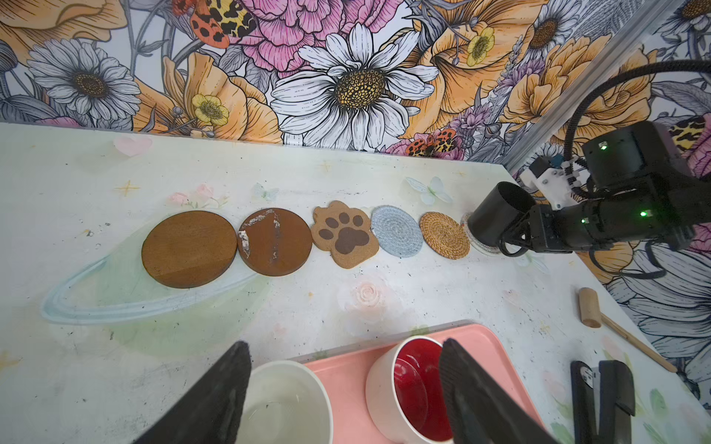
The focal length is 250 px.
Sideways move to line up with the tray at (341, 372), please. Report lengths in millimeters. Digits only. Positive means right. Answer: -3
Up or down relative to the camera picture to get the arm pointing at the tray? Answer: down
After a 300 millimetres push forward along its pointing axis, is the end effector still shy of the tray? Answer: no
